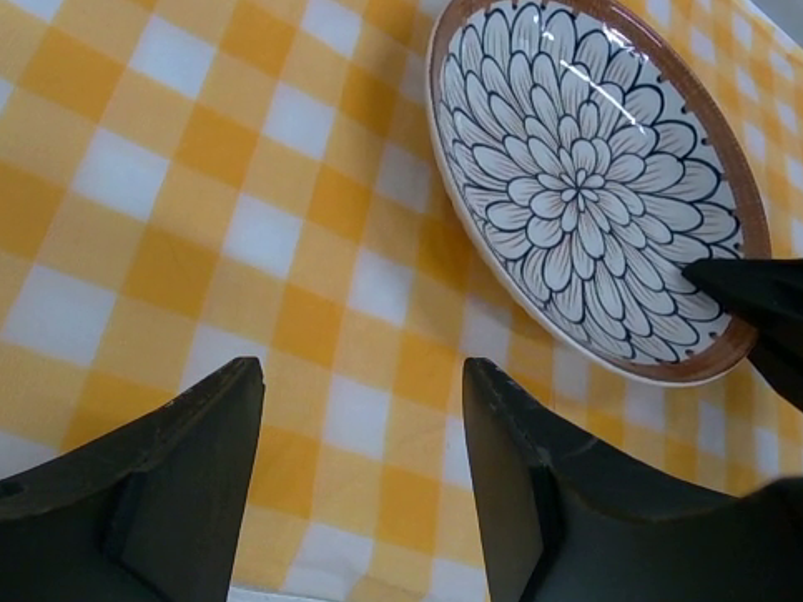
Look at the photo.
- If the flower-patterned plate located at (597, 175) were pushed sideways toward the image's nearest edge, would it go left or right?
= right
- Which direction of camera yaw, right or left, would bring the yellow-checked cloth located at (147, 158) closer to the middle of the image?
= left
- Which side should I shove the flower-patterned plate located at (597, 175) from, left or right, so it slides out of the frame across the closer side edge?
= left
